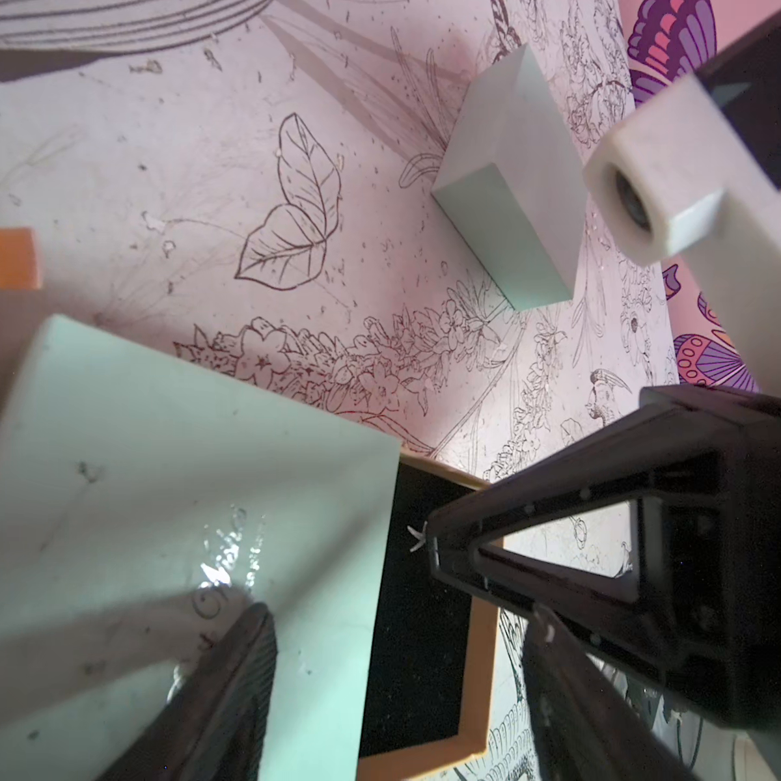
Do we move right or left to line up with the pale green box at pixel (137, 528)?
Left
